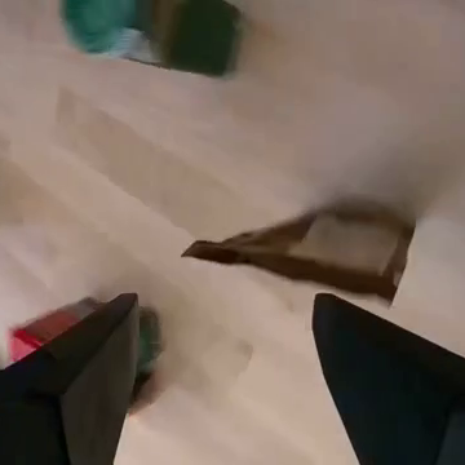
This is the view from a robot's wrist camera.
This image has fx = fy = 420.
Which direction, right or left in the image, do you nudge the green-lidded jar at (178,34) to move it nearer the brown sachet at (339,247)? -> right
From the camera's view, does putting your hand on the left side of the brown sachet at (339,247) and pushing move the brown sachet at (339,247) toward the green-lidded jar? -> no
If you crop this photo from the top edge downward, is the brown sachet at (339,247) the last of the two to be cut away, compared with the green-lidded jar? -> yes
